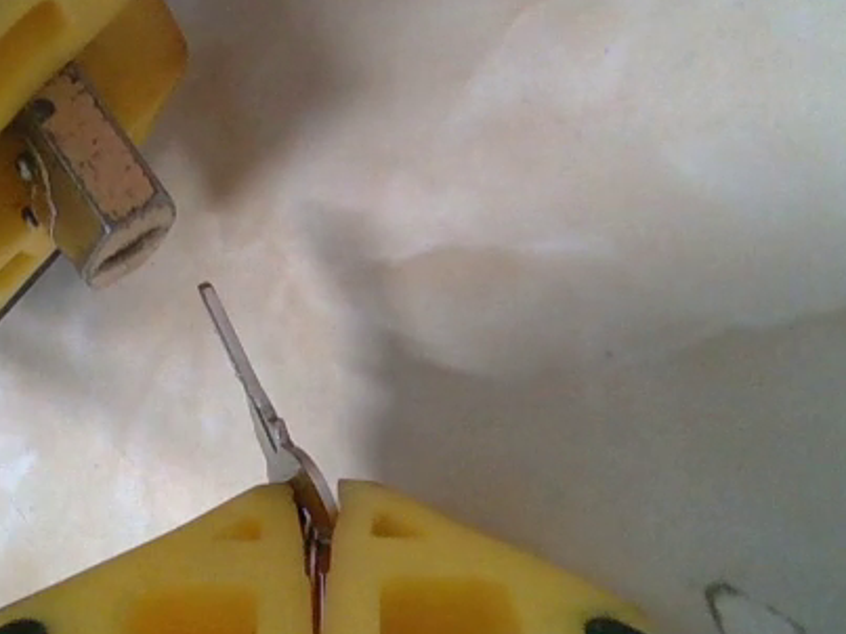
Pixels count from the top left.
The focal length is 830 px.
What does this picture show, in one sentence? A yellow gripper holds a thin, key-like metal piece near a worn metal block on a yellow part, over a pale mottled surface.
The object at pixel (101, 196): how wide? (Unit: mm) 11mm
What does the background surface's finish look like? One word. marbled
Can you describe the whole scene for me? Yellow gripper fingers at the bottom are pinching a thin metal piece that looks like a key seen edge-on. At the upper left, a worn rectangular metal block sits against another yellow part. The background is a pale, mottled surface with soft shadows and a dark curved mark at the lower right.
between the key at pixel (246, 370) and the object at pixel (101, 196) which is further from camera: The key
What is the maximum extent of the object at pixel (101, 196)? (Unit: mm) 23mm
